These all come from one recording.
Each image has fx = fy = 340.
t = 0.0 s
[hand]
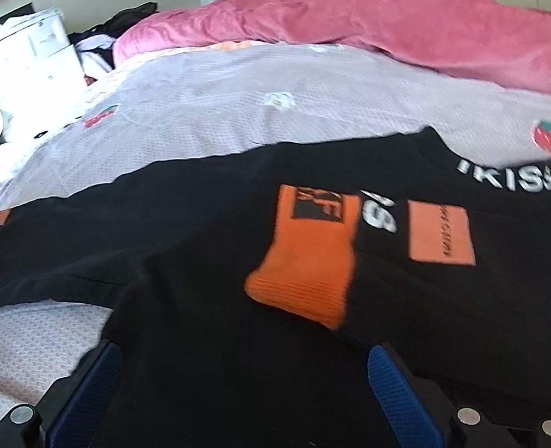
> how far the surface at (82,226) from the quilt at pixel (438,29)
50.8cm.
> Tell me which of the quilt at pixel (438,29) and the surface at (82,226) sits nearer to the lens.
The surface at (82,226).
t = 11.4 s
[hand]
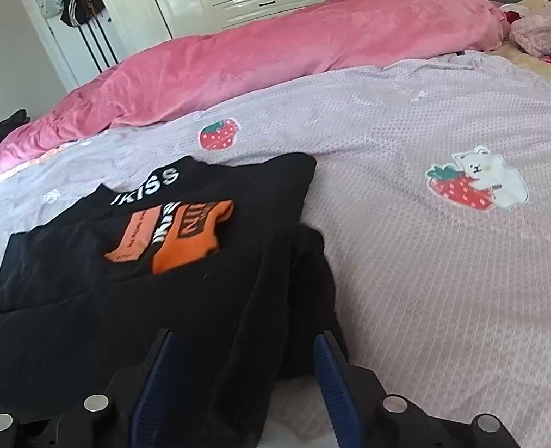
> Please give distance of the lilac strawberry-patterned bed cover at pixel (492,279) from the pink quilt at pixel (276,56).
45.5cm.
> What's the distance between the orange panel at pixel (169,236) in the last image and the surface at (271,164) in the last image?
11.5cm.
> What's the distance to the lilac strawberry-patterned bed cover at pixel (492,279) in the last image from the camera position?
17.3cm.
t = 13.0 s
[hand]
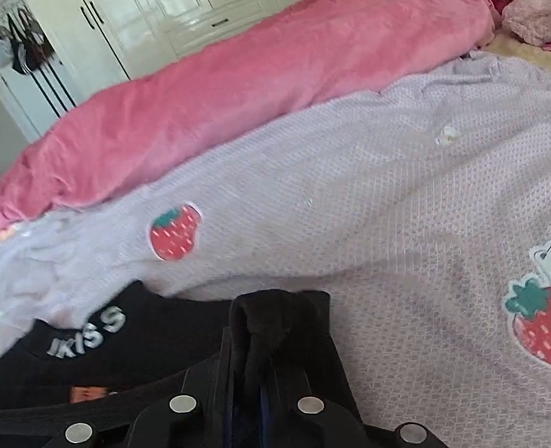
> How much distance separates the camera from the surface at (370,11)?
40.1cm.
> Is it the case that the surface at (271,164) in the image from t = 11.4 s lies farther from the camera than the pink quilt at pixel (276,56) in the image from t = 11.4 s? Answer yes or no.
No.
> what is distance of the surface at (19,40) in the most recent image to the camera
209.9cm.
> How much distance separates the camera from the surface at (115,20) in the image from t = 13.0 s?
193.4cm.
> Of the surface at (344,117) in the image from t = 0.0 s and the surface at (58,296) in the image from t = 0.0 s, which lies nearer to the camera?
The surface at (58,296) in the image from t = 0.0 s.
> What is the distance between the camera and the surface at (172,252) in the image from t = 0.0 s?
18.9cm.
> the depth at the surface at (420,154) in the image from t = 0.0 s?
23.6cm.
